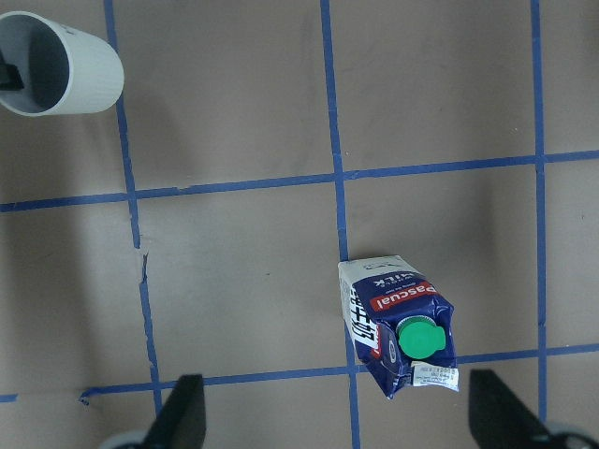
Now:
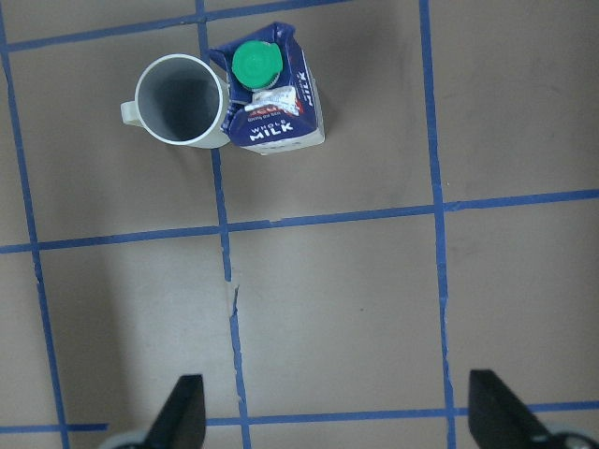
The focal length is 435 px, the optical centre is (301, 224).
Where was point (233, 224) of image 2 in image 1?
[141, 192]
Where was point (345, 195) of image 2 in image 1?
[251, 164]
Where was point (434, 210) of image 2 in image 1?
[335, 179]
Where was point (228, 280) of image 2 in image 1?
[137, 247]
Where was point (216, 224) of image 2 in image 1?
[124, 191]
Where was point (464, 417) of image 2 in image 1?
[365, 374]
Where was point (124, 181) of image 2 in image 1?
[27, 148]
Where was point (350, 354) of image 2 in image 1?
[258, 317]
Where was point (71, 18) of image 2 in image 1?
out of view
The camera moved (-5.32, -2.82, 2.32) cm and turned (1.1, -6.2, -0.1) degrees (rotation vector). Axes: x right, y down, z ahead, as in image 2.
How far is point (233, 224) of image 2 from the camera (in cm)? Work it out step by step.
Same point in image 1: (141, 192)
Lens distortion: small
Corrected for the turn = (141, 192) rotated by (-1.1, 6.2, 0.1) degrees = (193, 201)
Parallax in x = 193 - 233 = -40 px
Pixels from centre = 193 - 301 = -108 px
Depth = (focal length * move right - pixels from centre * move ahead) / parallax = (435 * (-5.32) - (-108) * 2.32) / (-40) = (-2314.2 - (-250.56)) / (-40) = -2063.64 / (-40) = 51.6 cm
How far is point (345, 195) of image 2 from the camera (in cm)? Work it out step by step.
Same point in image 1: (251, 164)
Lens distortion: small
Corrected for the turn = (251, 164) rotated by (-1.1, 6.2, 0.1) degrees = (298, 173)
Parallax in x = 298 - 345 = -47 px
Pixels from centre = 298 - 301 = -3 px
Depth = (focal length * move right - pixels from centre * move ahead) / parallax = (435 * (-5.32) - (-3) * 2.32) / (-47) = (-2314.2 - (-6.96)) / (-47) = -2307.24 / (-47) = 49.1 cm
